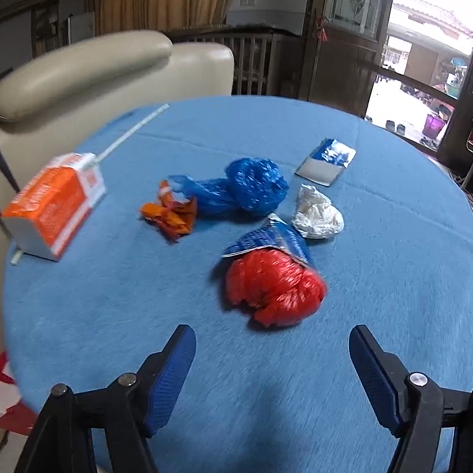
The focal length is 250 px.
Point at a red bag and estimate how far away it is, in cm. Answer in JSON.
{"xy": [286, 291], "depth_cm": 18.7}
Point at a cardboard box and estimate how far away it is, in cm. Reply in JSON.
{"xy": [67, 186], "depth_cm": 21.4}
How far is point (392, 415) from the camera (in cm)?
6.0
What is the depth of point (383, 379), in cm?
7.3
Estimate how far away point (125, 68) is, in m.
0.400
